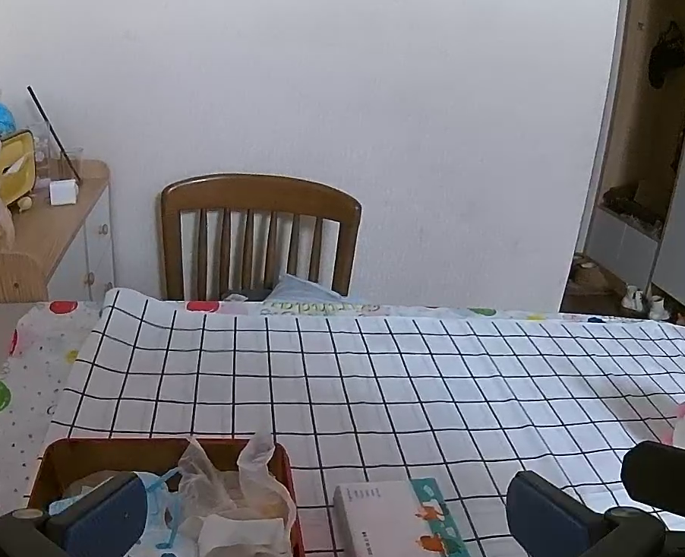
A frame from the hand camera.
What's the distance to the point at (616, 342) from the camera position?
749 millimetres
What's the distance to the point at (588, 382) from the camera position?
645 millimetres
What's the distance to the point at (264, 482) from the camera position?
334 millimetres
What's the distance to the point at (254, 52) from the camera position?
1207 millimetres
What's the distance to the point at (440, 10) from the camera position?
1249 millimetres
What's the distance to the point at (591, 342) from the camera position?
739 millimetres
